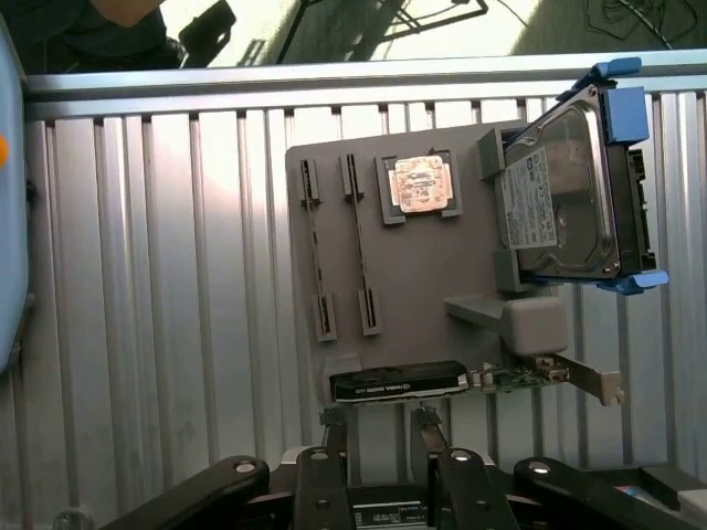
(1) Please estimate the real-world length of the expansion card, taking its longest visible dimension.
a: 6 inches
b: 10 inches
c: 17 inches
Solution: a: 6 inches
